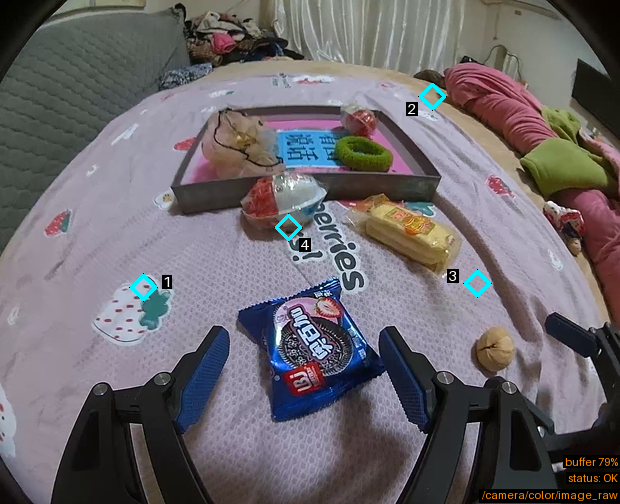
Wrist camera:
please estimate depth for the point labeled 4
21.2 cm
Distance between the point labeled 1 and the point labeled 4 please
13.9 cm
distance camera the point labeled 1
16.6 cm
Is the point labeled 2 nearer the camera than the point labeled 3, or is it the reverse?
the point labeled 3
